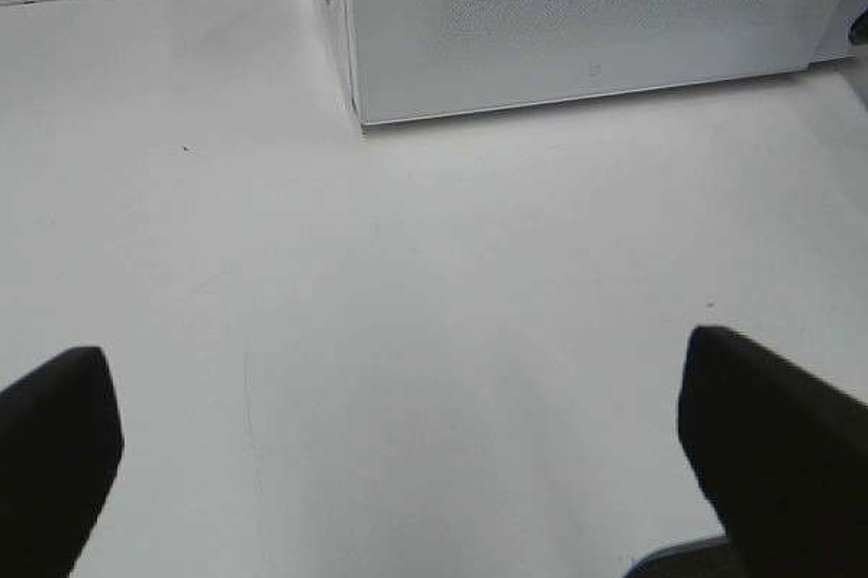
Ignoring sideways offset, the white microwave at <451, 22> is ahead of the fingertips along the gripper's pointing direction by 0.413 m.
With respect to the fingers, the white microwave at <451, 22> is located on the right.
